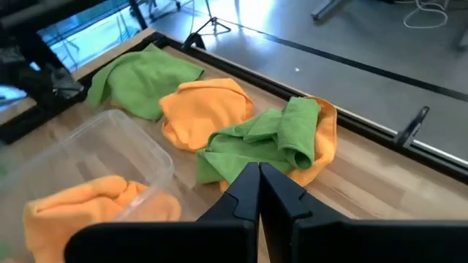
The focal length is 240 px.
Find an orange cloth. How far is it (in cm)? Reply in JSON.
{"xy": [210, 105], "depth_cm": 49.6}
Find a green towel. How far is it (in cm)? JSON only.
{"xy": [243, 142], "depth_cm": 41.8}
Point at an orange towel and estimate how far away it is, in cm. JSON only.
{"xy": [88, 204], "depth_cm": 33.4}
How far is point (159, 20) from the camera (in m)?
3.069
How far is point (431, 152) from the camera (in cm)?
37.7
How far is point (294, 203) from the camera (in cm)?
6.8
